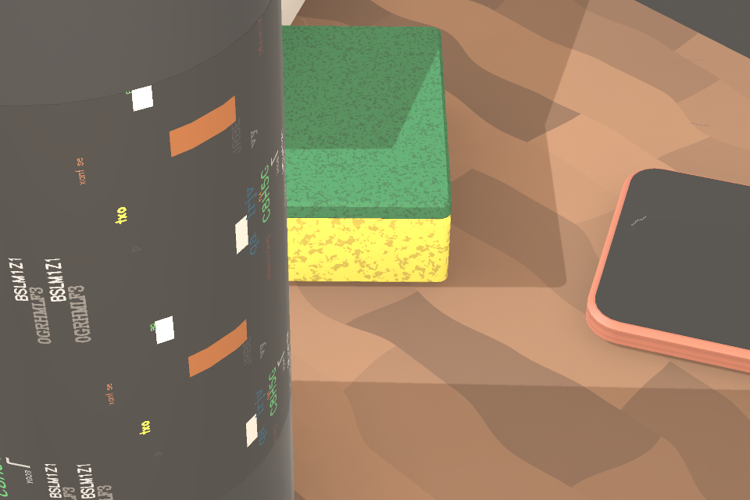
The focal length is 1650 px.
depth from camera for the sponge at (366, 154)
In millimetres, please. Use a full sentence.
The image puts the sponge at (366, 154) at a depth of 475 millimeters.

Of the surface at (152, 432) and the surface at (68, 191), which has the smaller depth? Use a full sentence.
Of the surface at (152, 432) and the surface at (68, 191), the lower depth value goes to the surface at (68, 191).

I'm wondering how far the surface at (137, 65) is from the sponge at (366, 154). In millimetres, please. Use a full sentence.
The Euclidean distance from the sponge at (366, 154) to the surface at (137, 65) measures 196 millimeters.

